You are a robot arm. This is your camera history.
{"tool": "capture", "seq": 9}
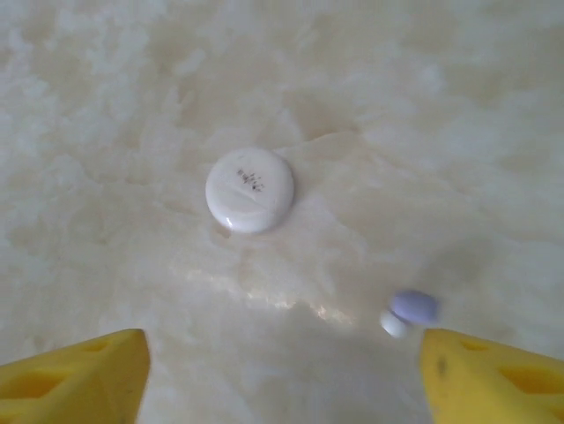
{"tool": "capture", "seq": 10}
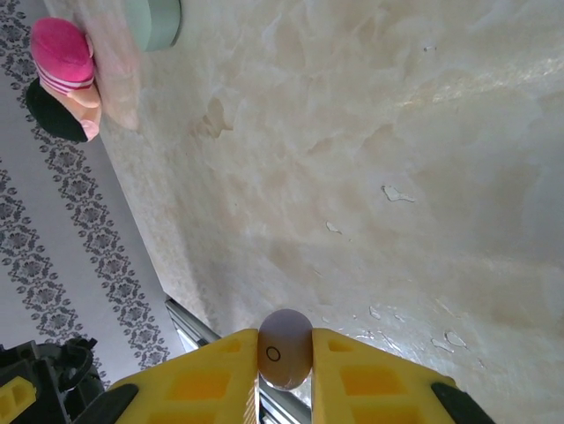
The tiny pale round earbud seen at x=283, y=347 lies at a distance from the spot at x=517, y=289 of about 9.4 cm.
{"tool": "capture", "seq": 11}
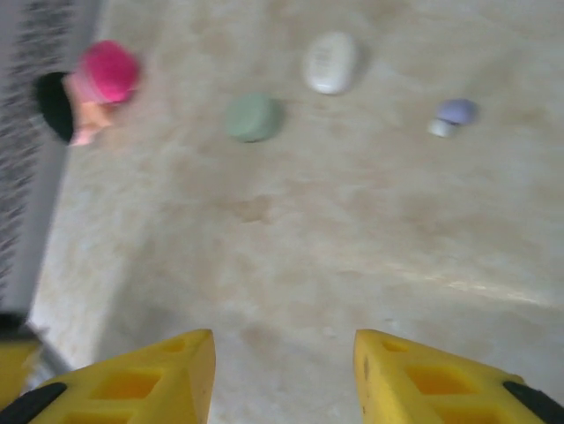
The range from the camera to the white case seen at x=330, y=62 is 27.5 cm.
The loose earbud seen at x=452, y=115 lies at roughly 21.8 cm from the camera.
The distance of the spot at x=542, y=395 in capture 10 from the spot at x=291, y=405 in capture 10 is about 28.7 cm.
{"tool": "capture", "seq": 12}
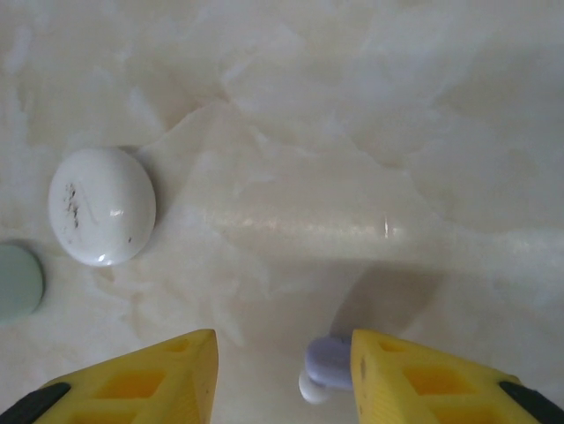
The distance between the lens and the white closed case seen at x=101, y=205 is 13.1 cm.
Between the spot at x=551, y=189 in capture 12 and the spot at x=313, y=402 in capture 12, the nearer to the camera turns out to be the spot at x=551, y=189 in capture 12.
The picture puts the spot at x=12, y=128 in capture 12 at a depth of 18.2 cm.
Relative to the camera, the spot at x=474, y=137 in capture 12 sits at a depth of 10.1 cm.
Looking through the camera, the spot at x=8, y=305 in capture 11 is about 65.6 cm away.
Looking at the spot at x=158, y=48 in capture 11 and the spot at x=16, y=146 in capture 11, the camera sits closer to the spot at x=158, y=48 in capture 11.
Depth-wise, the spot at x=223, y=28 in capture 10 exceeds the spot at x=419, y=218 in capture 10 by 6.2 cm.
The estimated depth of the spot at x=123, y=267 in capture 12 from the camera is 15.7 cm.
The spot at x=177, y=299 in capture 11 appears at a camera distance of 38.0 cm.
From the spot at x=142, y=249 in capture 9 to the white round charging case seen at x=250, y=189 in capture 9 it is 8.6 cm.
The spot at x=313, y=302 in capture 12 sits 12.3 cm from the camera.
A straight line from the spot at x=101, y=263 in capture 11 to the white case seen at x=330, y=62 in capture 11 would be 42.5 cm long.
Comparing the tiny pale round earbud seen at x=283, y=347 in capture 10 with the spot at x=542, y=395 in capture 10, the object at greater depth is the spot at x=542, y=395 in capture 10.
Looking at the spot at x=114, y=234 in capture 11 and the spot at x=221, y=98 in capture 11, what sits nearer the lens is the spot at x=221, y=98 in capture 11.
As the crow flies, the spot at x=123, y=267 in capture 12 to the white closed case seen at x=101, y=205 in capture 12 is 3.8 cm.
